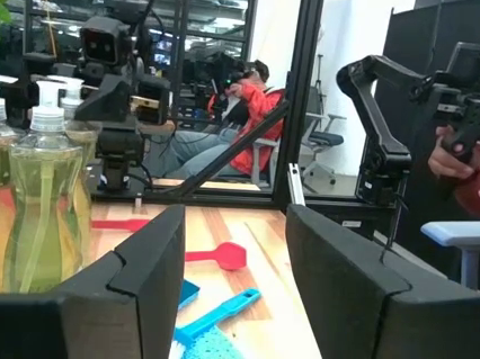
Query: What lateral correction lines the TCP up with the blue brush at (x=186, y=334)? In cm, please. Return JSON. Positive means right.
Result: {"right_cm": -2.9}
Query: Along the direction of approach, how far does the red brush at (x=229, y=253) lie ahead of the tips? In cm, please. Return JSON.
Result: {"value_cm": 35.1}
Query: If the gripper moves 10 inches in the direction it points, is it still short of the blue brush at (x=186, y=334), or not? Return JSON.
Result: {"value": false}
